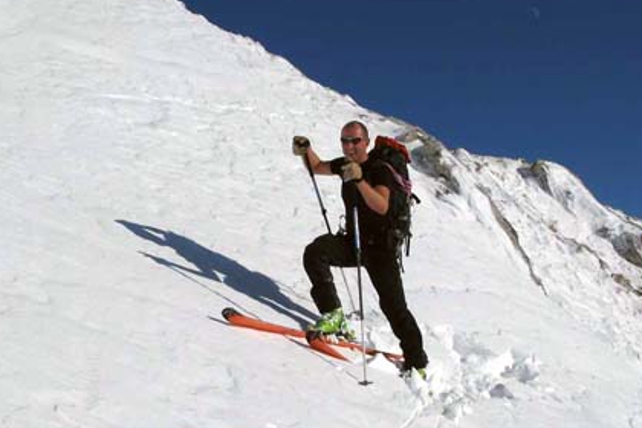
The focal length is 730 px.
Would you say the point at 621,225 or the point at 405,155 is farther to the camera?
the point at 621,225

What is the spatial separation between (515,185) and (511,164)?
242 centimetres

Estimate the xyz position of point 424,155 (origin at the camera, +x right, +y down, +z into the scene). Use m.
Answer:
(2.94, -1.68, 21.13)

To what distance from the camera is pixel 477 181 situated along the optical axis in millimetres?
23238

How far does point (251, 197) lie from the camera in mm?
12009

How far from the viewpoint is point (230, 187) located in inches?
476

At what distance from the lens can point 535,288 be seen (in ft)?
49.2

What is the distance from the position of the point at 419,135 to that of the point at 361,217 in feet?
50.6

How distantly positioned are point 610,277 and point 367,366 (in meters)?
15.8

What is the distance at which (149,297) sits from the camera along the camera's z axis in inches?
262

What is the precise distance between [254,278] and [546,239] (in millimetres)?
14453

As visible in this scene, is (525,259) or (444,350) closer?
(444,350)

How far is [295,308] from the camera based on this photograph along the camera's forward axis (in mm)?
8788

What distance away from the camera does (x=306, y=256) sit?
8231 millimetres

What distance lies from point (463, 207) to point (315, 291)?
10.6 m

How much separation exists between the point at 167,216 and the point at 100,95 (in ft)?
16.1

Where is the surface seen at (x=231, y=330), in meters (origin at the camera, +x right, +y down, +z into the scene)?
(-0.82, 1.07, 6.69)

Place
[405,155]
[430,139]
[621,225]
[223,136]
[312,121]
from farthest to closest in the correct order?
1. [621,225]
2. [430,139]
3. [312,121]
4. [223,136]
5. [405,155]

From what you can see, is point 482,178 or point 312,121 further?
point 482,178

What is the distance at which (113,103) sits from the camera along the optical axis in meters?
13.5

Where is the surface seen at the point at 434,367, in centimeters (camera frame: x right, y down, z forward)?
(126, 171, 822)

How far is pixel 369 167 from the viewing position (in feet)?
25.3

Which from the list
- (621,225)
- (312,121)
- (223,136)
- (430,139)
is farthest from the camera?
(621,225)
